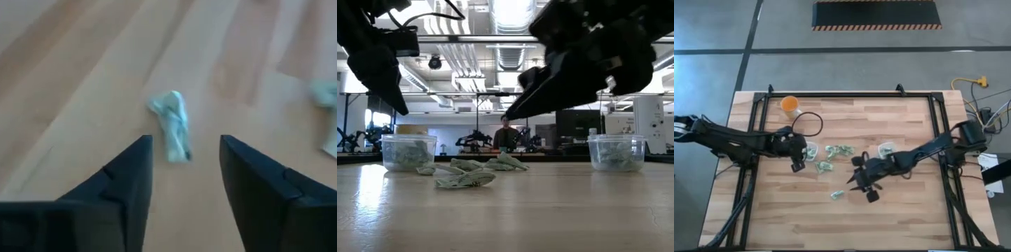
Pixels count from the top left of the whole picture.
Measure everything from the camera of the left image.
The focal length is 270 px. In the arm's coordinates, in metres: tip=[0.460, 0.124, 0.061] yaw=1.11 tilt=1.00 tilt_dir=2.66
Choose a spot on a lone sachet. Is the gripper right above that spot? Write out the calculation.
Lone sachet: at (172, 124)
Going straight down, the gripper lands at: (179, 200)
Gap right in the image ~ -0.004 m
Gap up in the image ~ 0.047 m
Image right, in the arm's axes = (cos(yaw), sin(yaw)) = (cos(1.11), sin(1.11)) = (0.445, 0.896)
Image up, in the arm's axes = (-sin(yaw), cos(yaw)) = (-0.896, 0.445)
Move = gap right * image right + gap up * image up = -0.004 * (0.445, 0.896) + 0.047 * (-0.896, 0.445) = (-0.044, 0.017) m
New position = tip + move = (0.460, 0.124) + (-0.044, 0.017) = (0.416, 0.141) m
Distance to move = sqrt((-0.044)**2 + 0.017**2) = 0.047 m
Lined up (within 0.02 m)? 0.047 >= 0.02, so no
